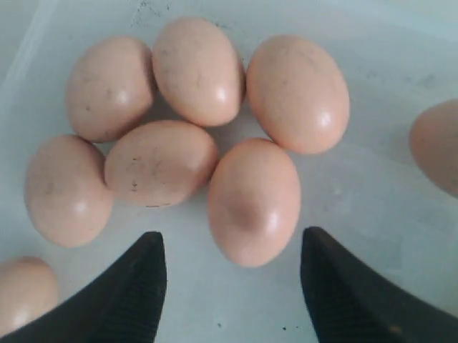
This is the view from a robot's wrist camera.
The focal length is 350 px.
For pointing at the brown egg @ <296, 86>, the required shift in the wrist image is up.
Horizontally, the brown egg @ <296, 86> is offset from the gripper to the right.
In this image, the depth of the brown egg @ <296, 86> is roughly 14.6 cm.
